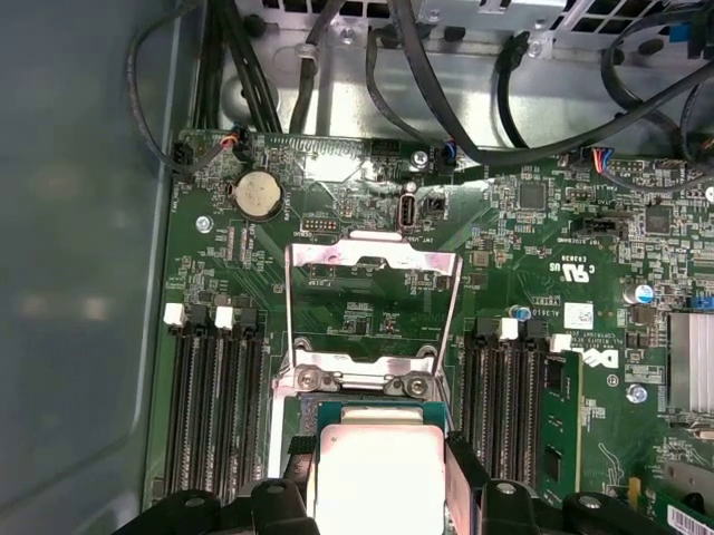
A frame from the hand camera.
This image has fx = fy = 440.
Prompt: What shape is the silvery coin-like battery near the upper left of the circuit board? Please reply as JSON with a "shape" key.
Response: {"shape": "round"}

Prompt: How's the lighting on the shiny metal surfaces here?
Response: Bright, with some overexposed glare

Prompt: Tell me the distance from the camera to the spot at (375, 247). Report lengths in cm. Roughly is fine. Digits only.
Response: 15

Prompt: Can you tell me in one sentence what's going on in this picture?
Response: A black gripper is holding a processor chip over a green computer motherboard with an open metal socket frame, memory slots and dark cables around it.

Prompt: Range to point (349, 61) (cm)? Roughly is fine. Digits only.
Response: 22

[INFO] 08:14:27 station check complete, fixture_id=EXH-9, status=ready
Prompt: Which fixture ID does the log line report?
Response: The log line reports the fixture ID as EXH-9.

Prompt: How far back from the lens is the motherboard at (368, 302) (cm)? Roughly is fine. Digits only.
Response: 19

